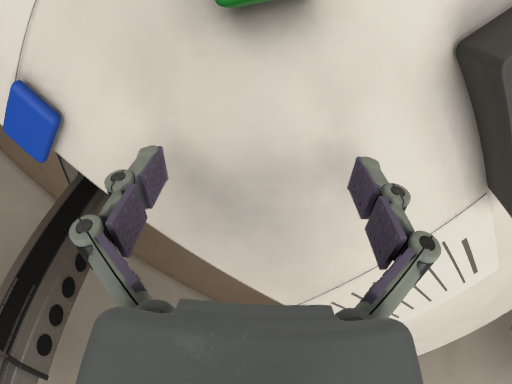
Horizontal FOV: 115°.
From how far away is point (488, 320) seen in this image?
50.9cm

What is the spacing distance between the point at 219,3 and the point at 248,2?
0.045 ft

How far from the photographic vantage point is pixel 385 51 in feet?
0.414

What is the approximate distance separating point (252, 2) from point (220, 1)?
0.060 ft

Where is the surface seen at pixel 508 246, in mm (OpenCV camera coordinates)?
(395, 85, 251)

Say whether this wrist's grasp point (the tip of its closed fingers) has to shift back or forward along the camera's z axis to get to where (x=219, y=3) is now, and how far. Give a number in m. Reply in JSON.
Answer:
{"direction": "back", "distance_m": 0.049}

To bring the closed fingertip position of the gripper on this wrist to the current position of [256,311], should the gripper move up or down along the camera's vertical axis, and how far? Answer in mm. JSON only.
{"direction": "down", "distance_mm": 42}

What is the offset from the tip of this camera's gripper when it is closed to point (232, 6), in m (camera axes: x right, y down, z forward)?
(-0.013, -0.073, -0.041)

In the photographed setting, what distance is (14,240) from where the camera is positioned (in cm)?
93.2

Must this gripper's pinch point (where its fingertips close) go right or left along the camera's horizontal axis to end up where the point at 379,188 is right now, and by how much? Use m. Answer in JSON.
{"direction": "right", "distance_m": 0.057}

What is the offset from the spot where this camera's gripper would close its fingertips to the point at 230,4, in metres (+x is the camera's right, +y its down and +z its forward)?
(-0.013, -0.069, -0.048)

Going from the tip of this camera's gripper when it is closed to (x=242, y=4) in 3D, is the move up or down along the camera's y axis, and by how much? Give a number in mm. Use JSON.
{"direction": "up", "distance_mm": 75}

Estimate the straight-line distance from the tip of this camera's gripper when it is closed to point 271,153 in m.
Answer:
0.042

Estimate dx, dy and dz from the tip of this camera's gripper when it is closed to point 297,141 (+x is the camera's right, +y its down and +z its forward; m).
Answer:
(0.027, -0.020, 0.032)

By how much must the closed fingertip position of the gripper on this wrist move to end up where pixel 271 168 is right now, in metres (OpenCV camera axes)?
(0.010, -0.003, 0.047)

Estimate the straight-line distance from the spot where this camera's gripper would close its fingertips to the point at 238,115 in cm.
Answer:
4.4

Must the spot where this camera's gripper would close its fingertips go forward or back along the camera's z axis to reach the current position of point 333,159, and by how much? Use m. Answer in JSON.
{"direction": "forward", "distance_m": 0.040}

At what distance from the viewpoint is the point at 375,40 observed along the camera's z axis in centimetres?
12.3

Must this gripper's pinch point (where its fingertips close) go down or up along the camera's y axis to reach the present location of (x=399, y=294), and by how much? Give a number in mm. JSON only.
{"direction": "down", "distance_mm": 50}
